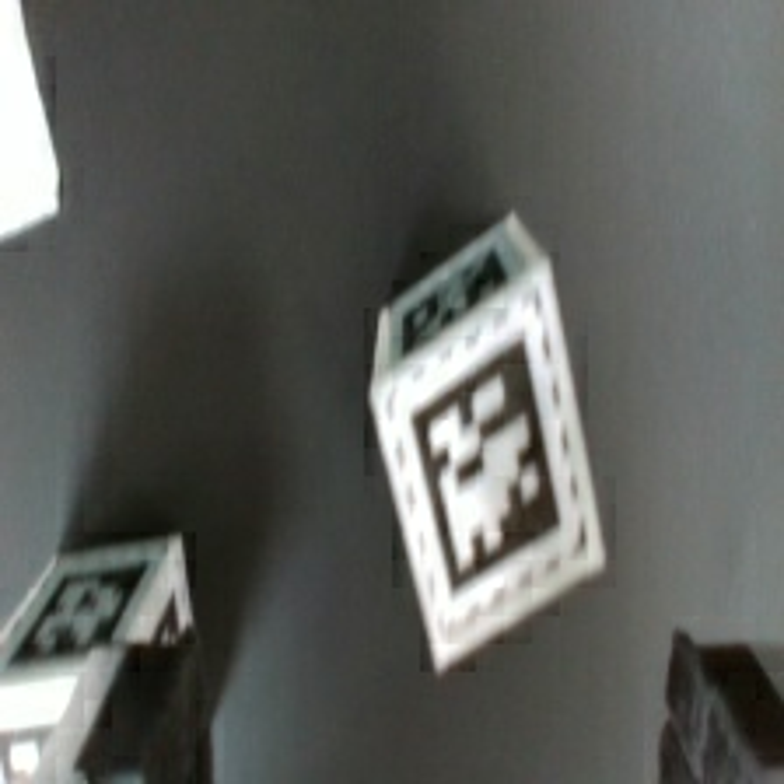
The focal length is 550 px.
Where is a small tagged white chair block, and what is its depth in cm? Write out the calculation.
Pixel: (470, 390)
Endpoints: (386, 460), (579, 422)
Apparent span = √((579 − 386)² + (460 − 422)²) = 197 px
Real span ≈ 3.2 cm
Distance = focal length × real span ÷ apparent span = 550 × 3.2 ÷ 197 = 8.9 cm
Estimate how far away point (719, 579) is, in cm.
12.7
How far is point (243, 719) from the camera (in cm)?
13.5
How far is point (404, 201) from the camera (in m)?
0.115
